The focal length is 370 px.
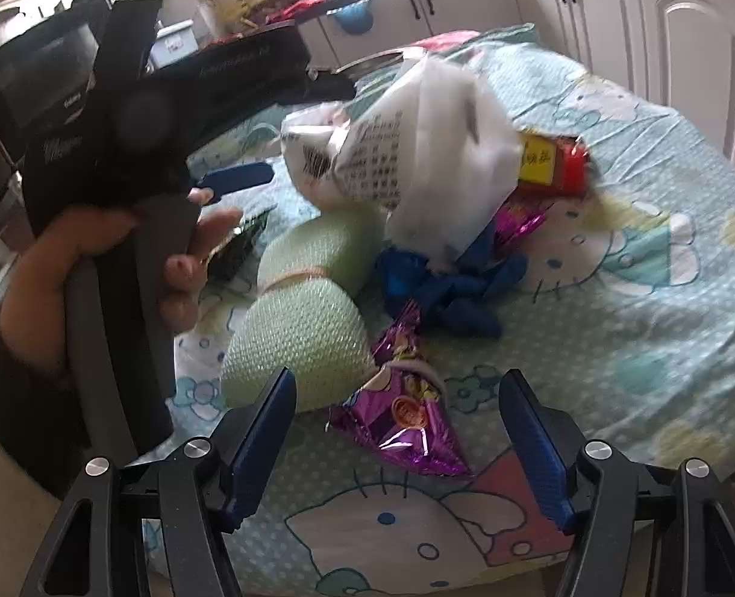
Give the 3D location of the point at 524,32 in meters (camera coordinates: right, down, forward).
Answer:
(0.232, -0.407, 0.420)

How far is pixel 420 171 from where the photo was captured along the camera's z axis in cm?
12.9

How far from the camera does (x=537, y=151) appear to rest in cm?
16.4

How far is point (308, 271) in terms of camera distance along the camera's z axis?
0.178m

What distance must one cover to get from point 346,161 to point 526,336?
4.40 inches

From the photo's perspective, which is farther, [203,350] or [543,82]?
[543,82]

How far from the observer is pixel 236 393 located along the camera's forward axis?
0.537ft

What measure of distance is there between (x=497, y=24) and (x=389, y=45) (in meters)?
0.487

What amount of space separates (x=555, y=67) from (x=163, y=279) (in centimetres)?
42.5

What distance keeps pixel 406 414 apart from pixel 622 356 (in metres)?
0.092

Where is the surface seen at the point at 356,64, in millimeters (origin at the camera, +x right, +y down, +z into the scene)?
(-29, -430, 584)

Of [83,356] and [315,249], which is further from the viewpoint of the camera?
[315,249]

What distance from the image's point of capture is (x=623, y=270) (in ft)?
0.492

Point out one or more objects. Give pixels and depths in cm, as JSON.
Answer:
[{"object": "dark green wrapper", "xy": [244, 243], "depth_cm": 25.9}, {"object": "purple foil wrapper", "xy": [406, 417], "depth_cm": 12.2}, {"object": "blue crumpled bag", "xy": [455, 291], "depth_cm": 15.7}, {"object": "red-and-yellow packet", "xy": [551, 161], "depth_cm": 16.7}]

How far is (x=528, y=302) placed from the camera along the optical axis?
6.37 inches

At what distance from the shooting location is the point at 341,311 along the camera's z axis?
0.156 metres

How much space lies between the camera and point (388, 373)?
0.425 feet

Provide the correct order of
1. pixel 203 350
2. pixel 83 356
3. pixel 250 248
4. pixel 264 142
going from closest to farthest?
pixel 83 356 → pixel 203 350 → pixel 250 248 → pixel 264 142
